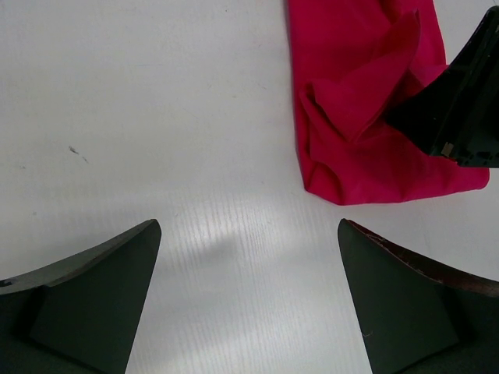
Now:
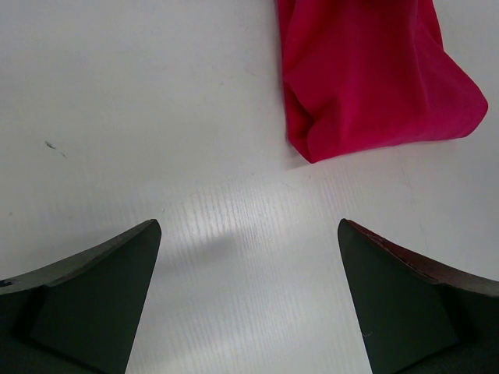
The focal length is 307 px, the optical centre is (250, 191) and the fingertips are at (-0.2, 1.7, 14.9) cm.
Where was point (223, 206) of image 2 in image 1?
[233, 213]
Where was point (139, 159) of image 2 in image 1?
[155, 165]
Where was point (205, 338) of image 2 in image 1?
[212, 340]
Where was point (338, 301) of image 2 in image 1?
[343, 308]
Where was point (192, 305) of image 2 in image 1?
[201, 307]
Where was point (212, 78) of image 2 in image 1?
[226, 91]
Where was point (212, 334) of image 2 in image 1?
[219, 336]
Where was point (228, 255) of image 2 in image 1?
[236, 260]
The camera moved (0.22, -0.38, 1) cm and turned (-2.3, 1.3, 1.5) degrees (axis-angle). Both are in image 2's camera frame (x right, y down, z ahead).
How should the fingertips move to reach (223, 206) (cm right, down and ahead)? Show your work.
Match in image 1: (233, 213)
Lens distortion: small
Without the rotation = (233, 213) rotated by (2.3, -1.3, -1.5) degrees = (226, 201)
Disparity in y = 201 - 206 = -5 px, too small to triangulate
Depth by eye ≈ 23.7 cm
Right of the camera = (x - centre x) * depth / focal length = (223 - 250) * 23.7 / 307 = -2.1 cm
Down from the camera = (y - centre y) * depth / focal length = (206 - 191) * 23.7 / 307 = 1.2 cm
From the fingertips = (right, down, depth) - fingertips = (-2.1, 1.2, 23.7) - (-0.2, 1.7, 14.9) = (-1.9, -0.5, 8.8) cm
Between the fingers? no
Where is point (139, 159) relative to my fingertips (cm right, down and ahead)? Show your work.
Match in image 1: (155, 165)
Lens distortion: small
Without the rotation = (155, 165) rotated by (2.3, -1.3, -1.5) degrees = (146, 155)
Disparity in x = 146 - 139 = 7 px, too small to triangulate
Depth by eye ≈ 22.2 cm
Right of the camera = (x - centre x) * depth / focal length = (139 - 250) * 22.2 / 307 = -8.0 cm
Down from the camera = (y - centre y) * depth / focal length = (159 - 191) * 22.2 / 307 = -2.3 cm
From the fingertips = (right, down, depth) - fingertips = (-8.0, -2.3, 22.2) - (-0.2, 1.7, 14.9) = (-7.8, -4.0, 7.3) cm
Between the fingers? no
